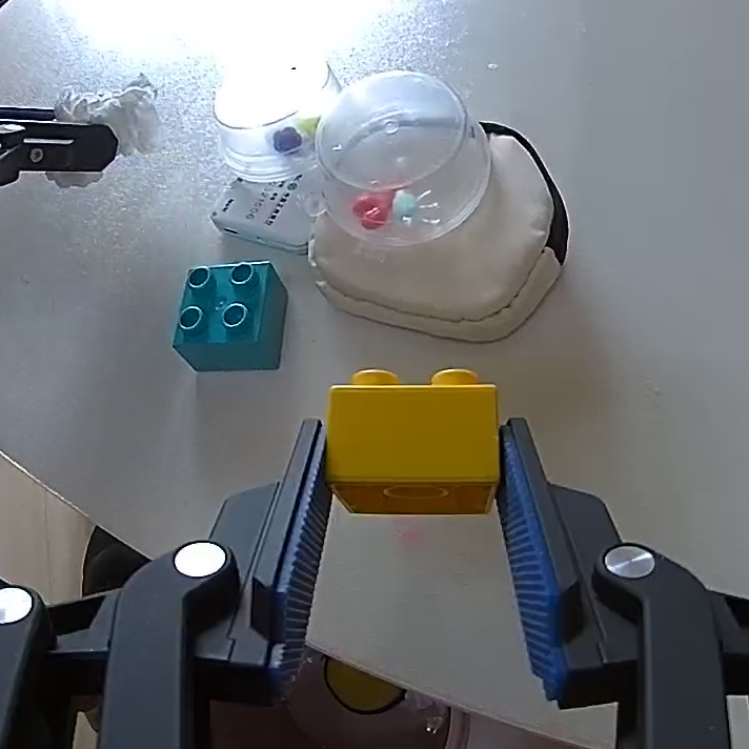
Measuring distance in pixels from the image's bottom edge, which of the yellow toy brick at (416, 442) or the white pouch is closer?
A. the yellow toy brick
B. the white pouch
A.
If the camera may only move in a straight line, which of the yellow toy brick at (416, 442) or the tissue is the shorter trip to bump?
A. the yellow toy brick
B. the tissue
A.
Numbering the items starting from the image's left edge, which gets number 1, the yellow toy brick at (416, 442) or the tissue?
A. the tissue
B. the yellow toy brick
A.
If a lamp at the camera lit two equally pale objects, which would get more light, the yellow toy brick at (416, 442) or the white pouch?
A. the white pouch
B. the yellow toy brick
B.
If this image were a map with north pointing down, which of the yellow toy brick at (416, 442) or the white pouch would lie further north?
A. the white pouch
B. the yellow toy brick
B.
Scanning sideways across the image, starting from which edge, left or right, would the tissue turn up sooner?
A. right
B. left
B.
